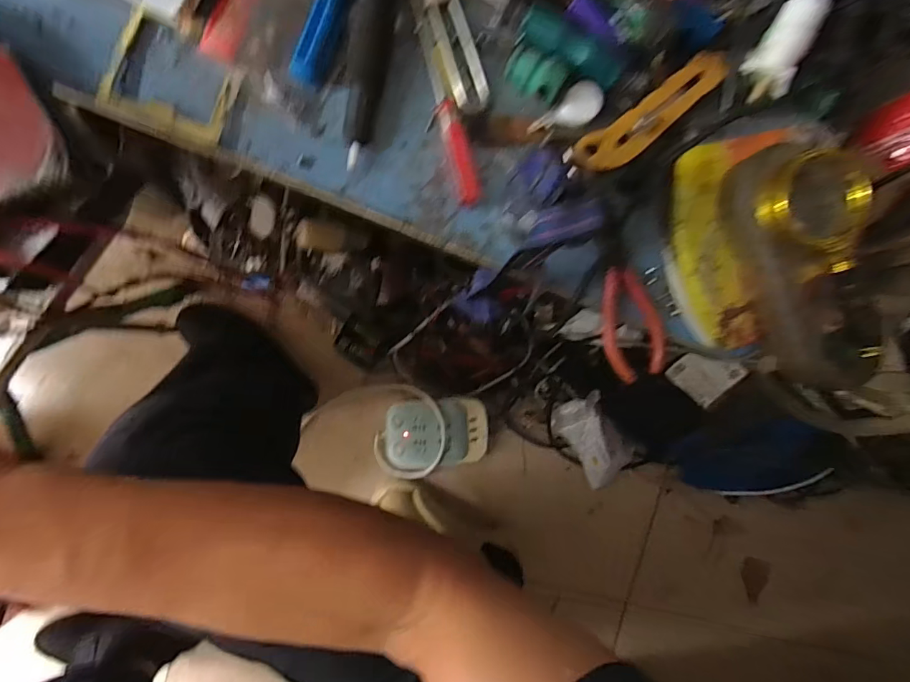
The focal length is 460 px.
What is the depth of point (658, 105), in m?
0.35
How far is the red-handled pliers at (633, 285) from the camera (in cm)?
36.8
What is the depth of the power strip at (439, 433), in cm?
79.9
